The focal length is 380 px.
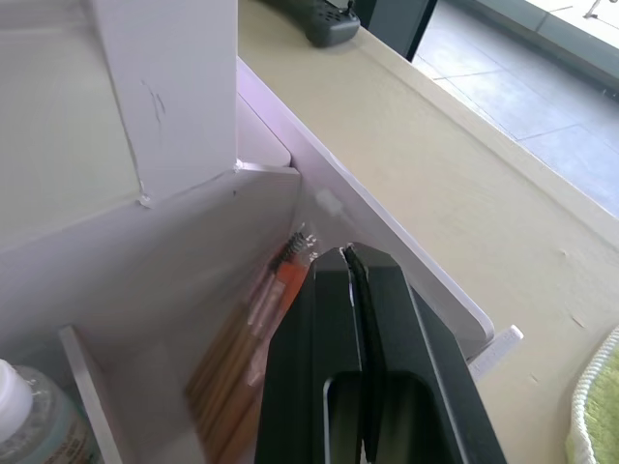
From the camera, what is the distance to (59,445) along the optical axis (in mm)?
130

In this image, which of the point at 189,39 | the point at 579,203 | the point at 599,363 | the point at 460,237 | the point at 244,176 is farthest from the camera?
the point at 579,203

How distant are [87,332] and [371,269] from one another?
14.6 centimetres

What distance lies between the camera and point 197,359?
20.9cm

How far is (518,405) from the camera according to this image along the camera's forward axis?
0.254 metres

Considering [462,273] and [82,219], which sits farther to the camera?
[462,273]

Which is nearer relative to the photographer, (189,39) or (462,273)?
(189,39)

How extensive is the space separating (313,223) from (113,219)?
94 mm

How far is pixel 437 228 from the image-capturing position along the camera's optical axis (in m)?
0.349

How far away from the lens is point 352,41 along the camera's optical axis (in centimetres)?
57.2

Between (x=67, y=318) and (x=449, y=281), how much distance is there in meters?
0.153

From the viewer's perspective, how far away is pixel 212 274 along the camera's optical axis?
19.3 centimetres

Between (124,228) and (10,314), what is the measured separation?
5.0cm

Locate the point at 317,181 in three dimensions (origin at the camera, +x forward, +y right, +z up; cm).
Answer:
(18.3, 0.3, 2.3)

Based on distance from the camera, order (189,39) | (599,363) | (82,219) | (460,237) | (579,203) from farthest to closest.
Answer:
(579,203), (460,237), (599,363), (82,219), (189,39)

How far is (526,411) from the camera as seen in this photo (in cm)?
25.2

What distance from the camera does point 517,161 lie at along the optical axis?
449mm

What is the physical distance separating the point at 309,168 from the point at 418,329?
13.0 centimetres

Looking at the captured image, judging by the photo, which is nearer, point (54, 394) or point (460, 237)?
point (54, 394)

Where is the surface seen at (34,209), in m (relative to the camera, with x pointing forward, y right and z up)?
(0.130, -0.096, 0.007)

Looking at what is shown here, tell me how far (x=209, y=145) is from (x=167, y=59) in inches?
1.48

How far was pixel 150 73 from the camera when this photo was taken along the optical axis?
10.3cm

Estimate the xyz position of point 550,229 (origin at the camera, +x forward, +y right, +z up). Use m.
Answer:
(0.383, 0.243, -0.001)
